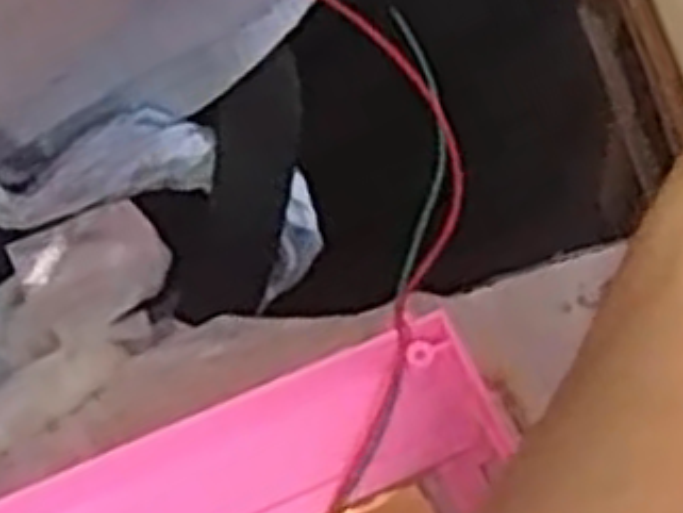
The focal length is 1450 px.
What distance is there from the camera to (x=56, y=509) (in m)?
0.239

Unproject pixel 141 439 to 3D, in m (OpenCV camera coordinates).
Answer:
(-0.033, 0.031, 0.244)

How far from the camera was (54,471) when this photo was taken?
24.1 cm

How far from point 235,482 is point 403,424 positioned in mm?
30

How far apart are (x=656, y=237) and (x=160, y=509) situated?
0.333 feet

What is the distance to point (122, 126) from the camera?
0.343 m

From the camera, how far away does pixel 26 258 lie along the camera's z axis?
0.251 m

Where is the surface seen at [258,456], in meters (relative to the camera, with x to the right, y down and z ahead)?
(-0.014, 0.034, 0.244)

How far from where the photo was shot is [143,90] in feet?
1.161

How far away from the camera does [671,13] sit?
64.1cm

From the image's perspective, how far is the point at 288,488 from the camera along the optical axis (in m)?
0.242

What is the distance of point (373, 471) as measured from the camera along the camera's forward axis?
242mm

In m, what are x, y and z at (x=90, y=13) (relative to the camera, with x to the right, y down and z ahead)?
(-0.049, -0.048, 0.294)

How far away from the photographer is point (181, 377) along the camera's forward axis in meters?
0.258
